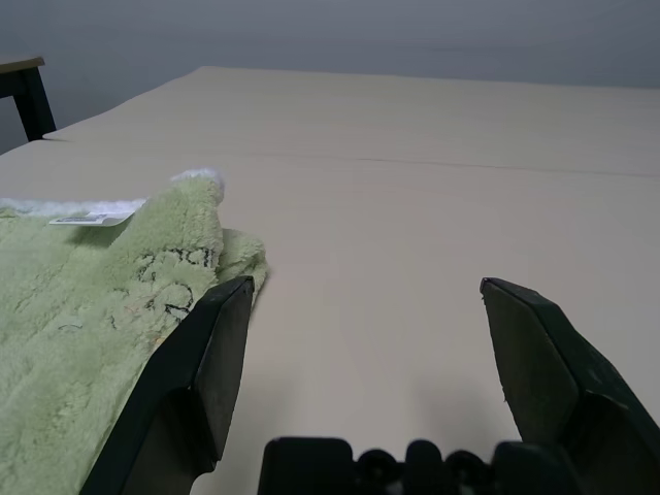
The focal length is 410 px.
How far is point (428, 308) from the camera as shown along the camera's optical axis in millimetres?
228

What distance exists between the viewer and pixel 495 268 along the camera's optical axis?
0.265m

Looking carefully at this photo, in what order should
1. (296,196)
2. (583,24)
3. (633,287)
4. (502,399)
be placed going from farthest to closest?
(583,24), (296,196), (633,287), (502,399)

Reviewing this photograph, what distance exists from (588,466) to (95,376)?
14.1cm

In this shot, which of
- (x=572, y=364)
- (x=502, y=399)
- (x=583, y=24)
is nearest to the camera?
(x=572, y=364)

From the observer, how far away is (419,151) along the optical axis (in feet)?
1.528

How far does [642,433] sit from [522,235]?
0.259m

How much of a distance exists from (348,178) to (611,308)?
234mm

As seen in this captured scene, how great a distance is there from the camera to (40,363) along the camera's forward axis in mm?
142

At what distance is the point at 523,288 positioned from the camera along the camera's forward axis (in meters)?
0.109

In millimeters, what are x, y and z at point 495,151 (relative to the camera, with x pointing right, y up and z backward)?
(194, 116, -475)

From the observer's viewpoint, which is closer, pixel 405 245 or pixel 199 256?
pixel 199 256

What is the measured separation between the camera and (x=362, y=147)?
0.470 m

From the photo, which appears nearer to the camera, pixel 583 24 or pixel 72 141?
pixel 72 141

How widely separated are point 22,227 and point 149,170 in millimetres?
184

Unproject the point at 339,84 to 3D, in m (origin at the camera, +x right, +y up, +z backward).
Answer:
(0.019, 0.328, -0.802)

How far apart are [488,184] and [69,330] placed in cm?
35.6

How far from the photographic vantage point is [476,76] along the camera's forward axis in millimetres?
904

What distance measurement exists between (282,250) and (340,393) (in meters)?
0.121

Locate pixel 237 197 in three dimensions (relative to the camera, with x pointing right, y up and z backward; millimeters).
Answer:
(-78, 44, -344)

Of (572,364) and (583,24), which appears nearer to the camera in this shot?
(572,364)

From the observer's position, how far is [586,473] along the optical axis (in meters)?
0.076

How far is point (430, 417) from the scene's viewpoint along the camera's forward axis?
0.167 metres
